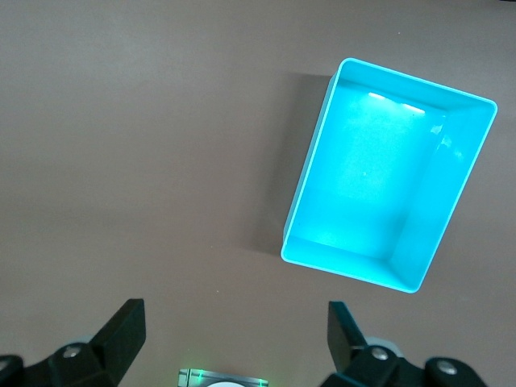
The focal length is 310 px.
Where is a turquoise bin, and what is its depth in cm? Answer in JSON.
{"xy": [398, 139], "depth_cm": 55.6}
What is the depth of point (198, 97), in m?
0.543
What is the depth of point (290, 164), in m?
0.569
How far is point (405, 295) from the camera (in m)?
0.627
